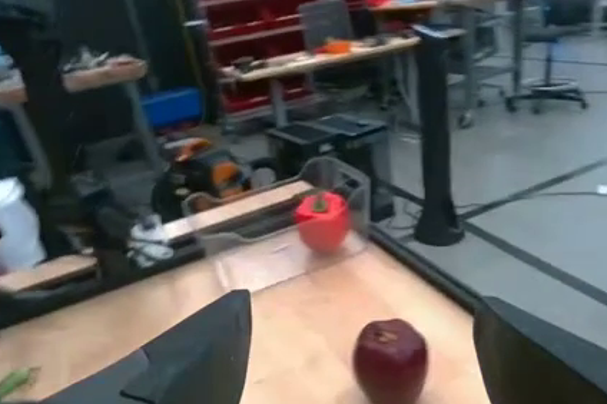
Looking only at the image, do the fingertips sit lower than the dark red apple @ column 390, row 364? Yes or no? No.
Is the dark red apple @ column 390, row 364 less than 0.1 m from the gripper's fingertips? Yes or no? No.
